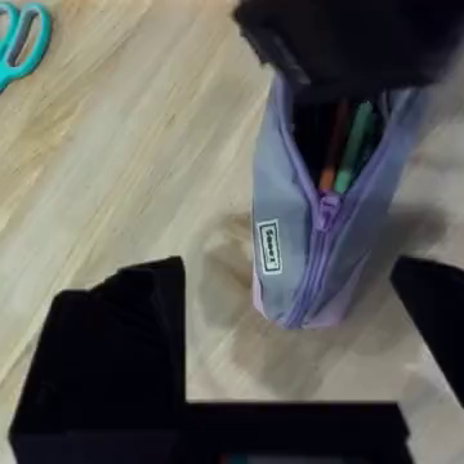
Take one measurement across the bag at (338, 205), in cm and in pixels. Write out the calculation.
Physical size ≈ 9.0 cm
Endpoints: (254, 183), (384, 217)
Size in pixels = √((384 - 254)² + (217 - 183)²) = 134 px
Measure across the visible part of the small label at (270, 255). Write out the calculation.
Physical size ≈ 3.8 cm
Endpoints: (267, 221), (272, 274)
Size in pixels = √((272 - 267)² + (274 - 221)²) = 53 px
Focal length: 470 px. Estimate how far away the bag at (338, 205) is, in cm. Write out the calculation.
Depth = focal length · physical size / size in pixels = 470 · 9.0 / 134 = 31.6 cm
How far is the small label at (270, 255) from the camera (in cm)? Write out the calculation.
Depth = focal length · physical size / size in pixels = 470 · 3.8 / 53 = 33.7 cm
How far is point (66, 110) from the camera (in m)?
0.454
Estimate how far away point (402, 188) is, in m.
0.369
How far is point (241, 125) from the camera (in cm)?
40.6
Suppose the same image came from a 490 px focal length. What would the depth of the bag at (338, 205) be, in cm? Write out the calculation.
Depth = focal length · physical size / size in pixels = 490 · 9.0 / 134 = 32.9 cm
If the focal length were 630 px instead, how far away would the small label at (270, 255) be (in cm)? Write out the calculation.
Depth = focal length · physical size / size in pixels = 630 · 3.8 / 53 = 45.2 cm
